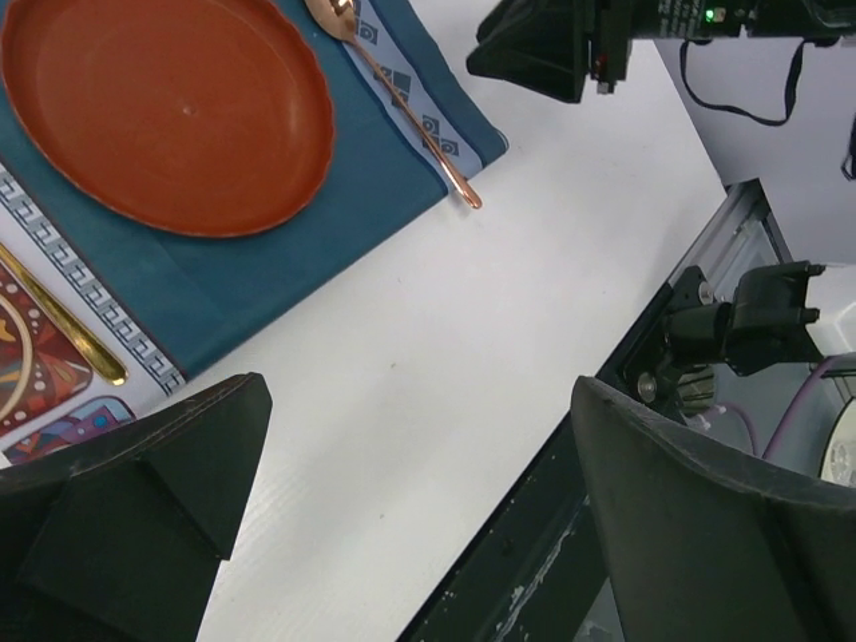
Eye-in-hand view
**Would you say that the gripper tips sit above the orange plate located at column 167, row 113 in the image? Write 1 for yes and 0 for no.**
0.

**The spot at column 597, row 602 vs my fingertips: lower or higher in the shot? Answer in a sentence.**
The spot at column 597, row 602 is lower in the shot.

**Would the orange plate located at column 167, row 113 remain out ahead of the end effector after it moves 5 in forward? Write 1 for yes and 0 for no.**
1

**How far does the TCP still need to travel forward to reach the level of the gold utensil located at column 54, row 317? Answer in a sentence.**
The fingertips would draw even with the gold utensil located at column 54, row 317 after a forward move of 87 mm.

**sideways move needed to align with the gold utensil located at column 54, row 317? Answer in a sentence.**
Laterally, the gold utensil located at column 54, row 317 lies away from the gripper tips by 191 mm to the left.

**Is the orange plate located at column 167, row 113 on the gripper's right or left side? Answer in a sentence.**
Measured against the claw, the orange plate located at column 167, row 113 lies left.

